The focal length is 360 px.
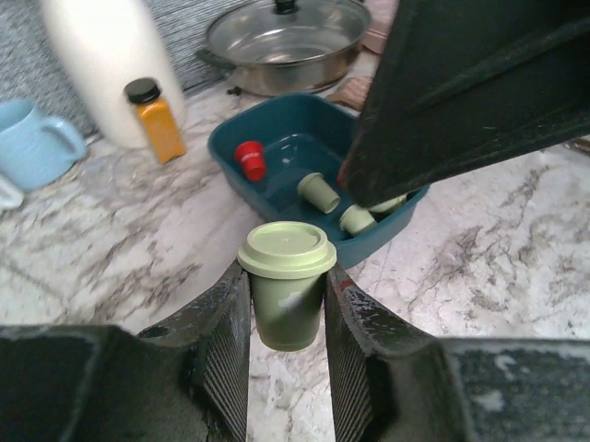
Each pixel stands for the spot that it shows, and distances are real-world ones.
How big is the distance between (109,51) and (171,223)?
0.730ft

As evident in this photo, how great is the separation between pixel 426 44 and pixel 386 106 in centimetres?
1.9

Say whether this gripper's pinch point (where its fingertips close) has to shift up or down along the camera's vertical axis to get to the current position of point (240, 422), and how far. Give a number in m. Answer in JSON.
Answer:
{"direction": "down", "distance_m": 0.045}

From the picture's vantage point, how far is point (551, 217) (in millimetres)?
392

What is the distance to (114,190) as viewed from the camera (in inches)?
18.65

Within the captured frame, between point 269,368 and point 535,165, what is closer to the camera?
point 269,368

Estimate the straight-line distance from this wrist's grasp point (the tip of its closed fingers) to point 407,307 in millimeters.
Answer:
230

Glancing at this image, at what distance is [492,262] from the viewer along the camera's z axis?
0.362m

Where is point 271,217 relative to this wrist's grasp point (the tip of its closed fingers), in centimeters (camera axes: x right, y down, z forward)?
(-1.7, -2.3, 20.9)

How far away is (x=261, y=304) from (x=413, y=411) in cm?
9.0

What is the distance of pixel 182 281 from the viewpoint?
1.245ft

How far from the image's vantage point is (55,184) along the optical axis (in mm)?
495

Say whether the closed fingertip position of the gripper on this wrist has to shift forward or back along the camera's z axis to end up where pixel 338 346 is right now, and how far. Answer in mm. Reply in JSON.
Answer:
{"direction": "back", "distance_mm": 49}

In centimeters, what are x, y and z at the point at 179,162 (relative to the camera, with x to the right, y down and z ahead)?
(-16.2, -8.4, 50.6)

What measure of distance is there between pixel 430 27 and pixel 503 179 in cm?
40.4

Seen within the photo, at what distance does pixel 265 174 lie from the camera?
1.537 feet

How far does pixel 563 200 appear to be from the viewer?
0.406 meters

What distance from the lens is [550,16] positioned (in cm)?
8.6

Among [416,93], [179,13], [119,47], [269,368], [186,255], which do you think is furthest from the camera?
[179,13]

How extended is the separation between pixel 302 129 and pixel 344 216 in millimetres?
183

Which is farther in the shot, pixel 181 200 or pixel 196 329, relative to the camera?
pixel 181 200

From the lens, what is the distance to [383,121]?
10.9 centimetres

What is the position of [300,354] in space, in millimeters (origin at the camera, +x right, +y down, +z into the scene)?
(5, 118, 320)

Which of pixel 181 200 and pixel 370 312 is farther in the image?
pixel 181 200

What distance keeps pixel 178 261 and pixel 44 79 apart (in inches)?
15.09

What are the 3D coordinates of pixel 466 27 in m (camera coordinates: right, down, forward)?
(0.044, -0.050, 0.092)

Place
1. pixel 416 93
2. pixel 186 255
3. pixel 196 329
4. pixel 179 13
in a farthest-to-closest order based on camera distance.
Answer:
pixel 179 13 → pixel 186 255 → pixel 416 93 → pixel 196 329
